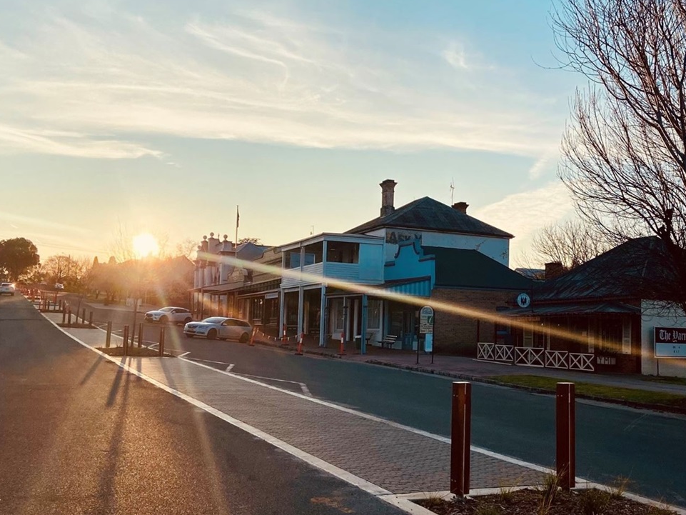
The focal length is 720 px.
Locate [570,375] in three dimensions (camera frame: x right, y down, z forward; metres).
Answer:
(7.73, 4.00, 24.28)

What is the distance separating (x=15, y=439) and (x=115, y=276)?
6824 centimetres

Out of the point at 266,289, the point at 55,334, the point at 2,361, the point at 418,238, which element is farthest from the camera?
the point at 266,289

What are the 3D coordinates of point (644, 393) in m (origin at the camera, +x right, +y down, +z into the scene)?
(7.71, 3.47, 18.26)

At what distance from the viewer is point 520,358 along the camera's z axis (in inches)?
1150

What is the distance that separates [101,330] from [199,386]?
25.8 metres

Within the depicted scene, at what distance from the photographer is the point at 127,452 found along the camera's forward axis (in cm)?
824

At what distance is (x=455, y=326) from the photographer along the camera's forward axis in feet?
115

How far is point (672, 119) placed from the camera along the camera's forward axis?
5466 millimetres

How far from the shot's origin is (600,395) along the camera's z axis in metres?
17.7

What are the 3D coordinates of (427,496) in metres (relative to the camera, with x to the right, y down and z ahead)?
(0.78, 2.21, 6.59)

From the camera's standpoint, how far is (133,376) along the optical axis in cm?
1731

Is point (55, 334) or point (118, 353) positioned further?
point (55, 334)

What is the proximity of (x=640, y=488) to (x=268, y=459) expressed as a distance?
412cm

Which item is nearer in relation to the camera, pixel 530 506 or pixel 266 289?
pixel 530 506

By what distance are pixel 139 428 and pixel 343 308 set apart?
3338 cm

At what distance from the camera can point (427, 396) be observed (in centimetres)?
1631

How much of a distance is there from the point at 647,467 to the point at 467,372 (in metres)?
14.1

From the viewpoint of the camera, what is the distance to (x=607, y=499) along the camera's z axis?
5969mm

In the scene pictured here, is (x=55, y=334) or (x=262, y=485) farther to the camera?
(x=55, y=334)

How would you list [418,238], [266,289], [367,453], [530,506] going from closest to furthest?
[530,506] → [367,453] → [418,238] → [266,289]

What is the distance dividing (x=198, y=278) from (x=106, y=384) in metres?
60.4

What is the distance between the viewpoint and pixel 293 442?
30.8 feet
